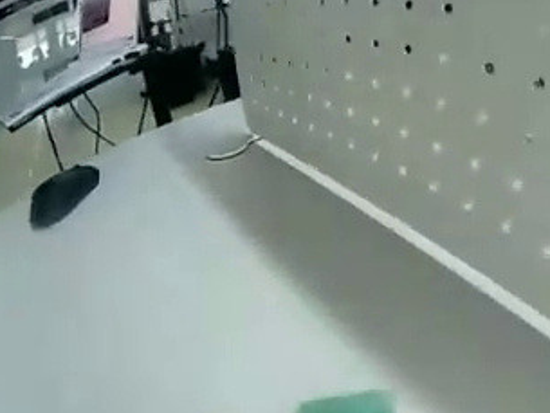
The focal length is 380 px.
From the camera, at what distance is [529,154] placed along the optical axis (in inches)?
5.72

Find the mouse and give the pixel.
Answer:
(64,193)

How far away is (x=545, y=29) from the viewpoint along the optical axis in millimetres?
115

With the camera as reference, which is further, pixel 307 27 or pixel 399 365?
pixel 307 27

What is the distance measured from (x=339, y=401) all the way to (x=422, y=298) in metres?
0.083

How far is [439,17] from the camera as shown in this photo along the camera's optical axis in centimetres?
16.1

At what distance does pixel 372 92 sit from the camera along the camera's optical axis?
0.229 metres

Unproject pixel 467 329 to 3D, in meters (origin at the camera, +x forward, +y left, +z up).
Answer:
(0.179, -0.103, -0.065)

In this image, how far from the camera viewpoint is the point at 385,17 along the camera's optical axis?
193 mm

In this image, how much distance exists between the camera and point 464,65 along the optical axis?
0.526 feet

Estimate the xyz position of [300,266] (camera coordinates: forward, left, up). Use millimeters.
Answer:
(247, -16, -39)

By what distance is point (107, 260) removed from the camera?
29.3 centimetres

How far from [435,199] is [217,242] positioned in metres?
0.158

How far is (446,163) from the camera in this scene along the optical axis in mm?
196

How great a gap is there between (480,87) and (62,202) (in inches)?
15.89

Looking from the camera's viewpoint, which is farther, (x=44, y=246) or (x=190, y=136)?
(x=190, y=136)

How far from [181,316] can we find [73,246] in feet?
0.554

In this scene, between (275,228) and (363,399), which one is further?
(275,228)
